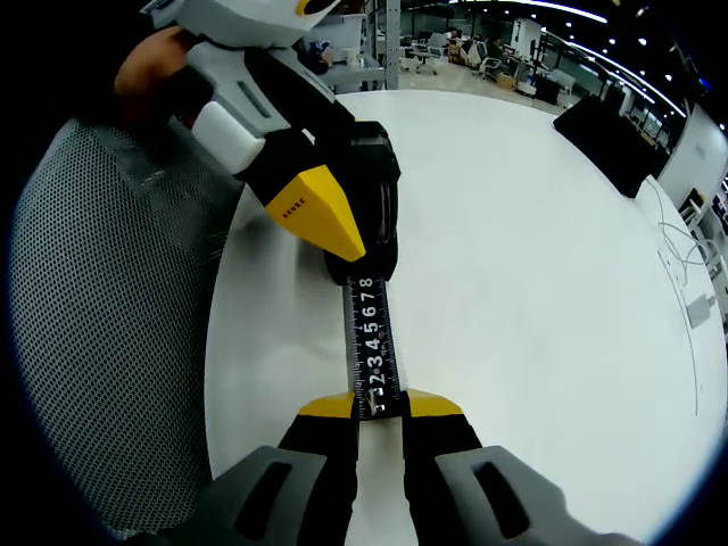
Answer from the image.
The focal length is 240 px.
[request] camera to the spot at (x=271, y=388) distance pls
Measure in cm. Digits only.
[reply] 12.7
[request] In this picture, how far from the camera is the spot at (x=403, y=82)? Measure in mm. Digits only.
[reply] 2452
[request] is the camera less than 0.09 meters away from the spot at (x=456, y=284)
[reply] nope
